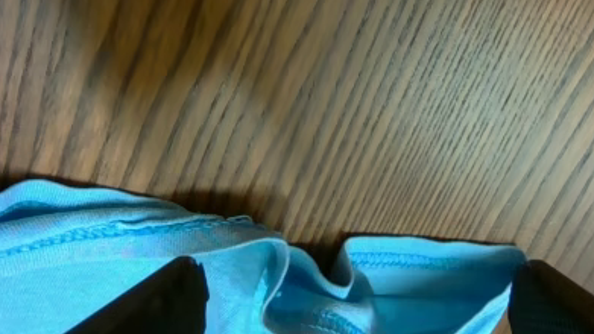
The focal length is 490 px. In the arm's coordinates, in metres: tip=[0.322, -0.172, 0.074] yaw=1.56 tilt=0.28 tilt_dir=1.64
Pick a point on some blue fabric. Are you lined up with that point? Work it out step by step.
Blue fabric: pixel (2, 264)
Spot straight below the gripper: (292, 117)
Gap right in the image ~ -0.095 m
Gap up in the image ~ -0.039 m
Image right, in the arm's axes = (cos(yaw), sin(yaw)) = (cos(1.56), sin(1.56)) = (0.011, 1.000)
Image up, in the arm's axes = (-sin(yaw), cos(yaw)) = (-1.000, 0.011)
Move = gap right * image right + gap up * image up = -0.095 * (0.011, 1.000) + (-0.039) * (-1.000, 0.011) = (0.038, -0.095) m
New position = tip + move = (0.322, -0.172) + (0.038, -0.095) = (0.360, -0.267) m
Distance to move = sqrt(0.038**2 + (-0.095)**2) = 0.102 m
Lined up (within 0.02 m)? 0.102 >= 0.02, so no
